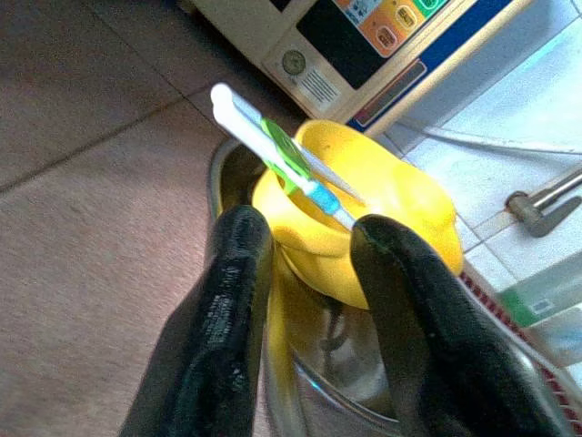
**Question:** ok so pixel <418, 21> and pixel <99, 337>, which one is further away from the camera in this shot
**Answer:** pixel <418, 21>

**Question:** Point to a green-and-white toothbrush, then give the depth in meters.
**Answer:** <282, 156>, 0.129 m

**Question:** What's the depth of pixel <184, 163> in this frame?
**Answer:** 0.183 m

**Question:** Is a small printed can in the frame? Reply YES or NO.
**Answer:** NO

